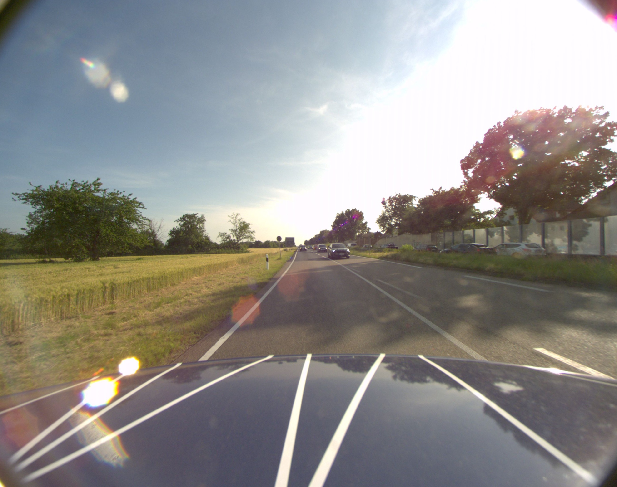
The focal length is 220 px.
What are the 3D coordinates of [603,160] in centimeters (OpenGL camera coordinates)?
(2798, 814, -2067)

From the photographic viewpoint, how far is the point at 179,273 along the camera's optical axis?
417 inches

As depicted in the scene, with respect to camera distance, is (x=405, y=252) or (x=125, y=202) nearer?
(x=405, y=252)

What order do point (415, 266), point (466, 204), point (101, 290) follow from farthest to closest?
point (466, 204), point (415, 266), point (101, 290)

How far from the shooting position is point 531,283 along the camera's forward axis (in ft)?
24.5

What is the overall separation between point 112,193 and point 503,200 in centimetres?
4682

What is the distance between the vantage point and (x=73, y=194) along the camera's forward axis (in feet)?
67.0

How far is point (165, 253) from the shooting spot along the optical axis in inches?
1442

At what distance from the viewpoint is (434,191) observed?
44317mm

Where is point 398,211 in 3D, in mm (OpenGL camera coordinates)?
(24768, 9510, -60464)

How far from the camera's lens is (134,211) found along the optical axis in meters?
24.1

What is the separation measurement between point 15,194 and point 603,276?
37410 millimetres

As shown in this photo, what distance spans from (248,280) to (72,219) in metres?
23.3

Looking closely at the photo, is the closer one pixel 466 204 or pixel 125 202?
pixel 125 202

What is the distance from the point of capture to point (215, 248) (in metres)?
40.9

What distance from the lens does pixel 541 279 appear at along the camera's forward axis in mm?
7394

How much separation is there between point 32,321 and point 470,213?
44366mm

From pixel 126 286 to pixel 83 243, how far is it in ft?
68.8

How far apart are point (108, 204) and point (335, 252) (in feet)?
76.4

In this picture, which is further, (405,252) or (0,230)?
(0,230)

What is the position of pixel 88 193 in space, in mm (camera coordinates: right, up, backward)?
(-22922, 5435, -22433)

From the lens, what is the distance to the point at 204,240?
3972 centimetres

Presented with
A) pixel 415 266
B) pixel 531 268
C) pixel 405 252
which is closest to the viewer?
pixel 531 268
